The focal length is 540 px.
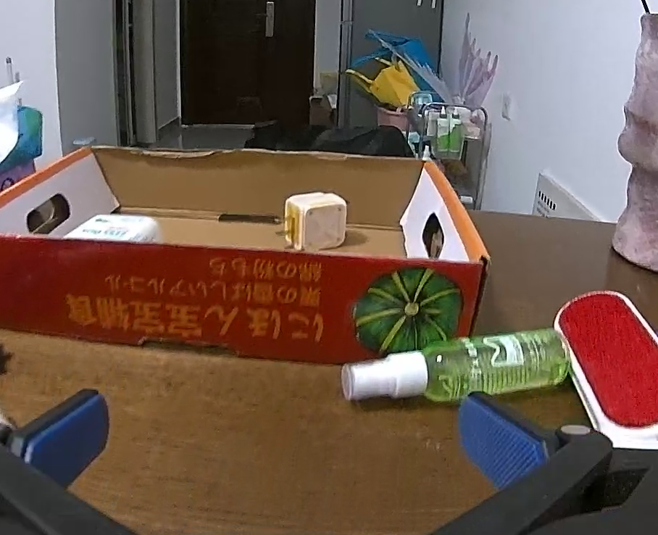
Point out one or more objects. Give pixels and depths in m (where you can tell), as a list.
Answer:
- red cardboard box [212, 307]: 0.293 m
- red lint brush [622, 369]: 0.256 m
- white packet [112, 230]
- green spray bottle [459, 365]: 0.270 m
- cream charger cube [315, 220]: 0.439 m

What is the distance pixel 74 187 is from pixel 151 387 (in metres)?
0.248

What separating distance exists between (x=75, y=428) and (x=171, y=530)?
0.114 m

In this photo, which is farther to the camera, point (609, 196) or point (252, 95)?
point (252, 95)

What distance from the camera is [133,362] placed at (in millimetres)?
294

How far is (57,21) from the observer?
2272mm

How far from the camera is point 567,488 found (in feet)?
0.231

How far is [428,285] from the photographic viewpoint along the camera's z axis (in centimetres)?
28.2

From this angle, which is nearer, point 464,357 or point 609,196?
point 464,357

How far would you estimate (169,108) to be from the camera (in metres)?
4.334

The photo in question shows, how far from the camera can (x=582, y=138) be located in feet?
3.868

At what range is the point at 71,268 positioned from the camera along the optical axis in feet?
0.933

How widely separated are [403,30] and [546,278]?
8.777ft

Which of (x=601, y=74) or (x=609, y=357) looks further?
(x=601, y=74)

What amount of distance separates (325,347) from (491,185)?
68.82 inches

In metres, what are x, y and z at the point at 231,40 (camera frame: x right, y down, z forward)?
(-0.817, -1.961, 4.327)

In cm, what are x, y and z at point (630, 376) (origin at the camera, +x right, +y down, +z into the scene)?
(16.0, 5.7, 24.9)

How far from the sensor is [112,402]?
0.859ft
